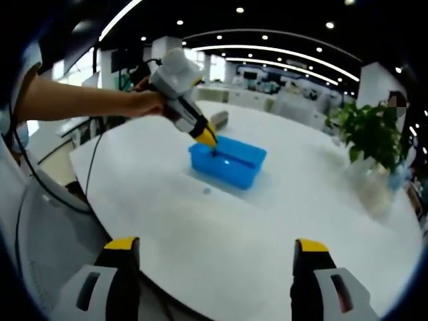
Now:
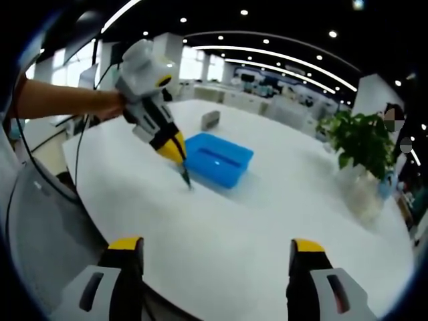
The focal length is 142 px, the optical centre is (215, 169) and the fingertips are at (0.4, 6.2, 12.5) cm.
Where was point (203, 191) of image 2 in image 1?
[217, 193]
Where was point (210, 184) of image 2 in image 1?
[224, 186]
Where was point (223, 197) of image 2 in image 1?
[237, 198]
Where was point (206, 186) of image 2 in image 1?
[220, 188]
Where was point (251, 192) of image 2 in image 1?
[266, 192]
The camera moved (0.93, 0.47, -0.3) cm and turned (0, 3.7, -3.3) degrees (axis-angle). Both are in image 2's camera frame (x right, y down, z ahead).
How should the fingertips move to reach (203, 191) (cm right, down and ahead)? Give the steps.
In image 1: (217, 193)
Lens distortion: small
With the camera's turn undone = (217, 193) rotated by (0, -3.7, 3.3) degrees = (206, 193)
Parallax in x = 206 − 203 = 3 px, too small to triangulate
Depth by eye ≈ 29.5 cm
Right of the camera ≈ -2.6 cm
Down from the camera ≈ 4.7 cm
Offset = (right, down, depth) − fingertips = (-2.6, 4.7, 29.5) − (0.4, 6.2, 12.5) = (-3.0, -1.5, 17.0) cm
Between the fingers? no
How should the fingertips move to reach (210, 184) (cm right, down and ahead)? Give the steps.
In image 1: (224, 186)
Lens distortion: small
With the camera's turn undone = (224, 186) rotated by (0, -3.7, 3.3) degrees = (214, 186)
Parallax in x = 214 − 210 = 4 px, too small to triangulate
Depth by eye ≈ 31.6 cm
Right of the camera ≈ -1.3 cm
Down from the camera ≈ 3.5 cm
Offset = (right, down, depth) − fingertips = (-1.3, 3.5, 31.6) − (0.4, 6.2, 12.5) = (-1.7, -2.7, 19.1) cm
Between the fingers? no
